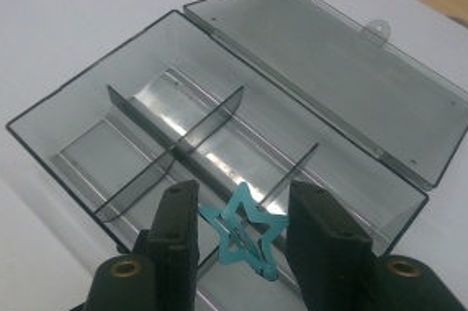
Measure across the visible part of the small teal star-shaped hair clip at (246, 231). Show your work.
True span ≈ 1.6 cm
Opposite edges: (222, 263), (263, 211)
Apparent span = √((263 − 222)² + (263 − 211)²) = 66 px
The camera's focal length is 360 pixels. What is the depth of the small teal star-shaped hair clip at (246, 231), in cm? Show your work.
Depth = focal length × true span ÷ apparent span = 360 × 1.6 ÷ 66 = 8.7 cm
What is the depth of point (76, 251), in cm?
20.2
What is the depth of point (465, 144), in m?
0.242
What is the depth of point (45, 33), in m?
0.268
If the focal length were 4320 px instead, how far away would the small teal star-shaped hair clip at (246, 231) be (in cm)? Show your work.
Depth = focal length × true span ÷ apparent span = 4320 × 1.6 ÷ 66 = 104.7 cm
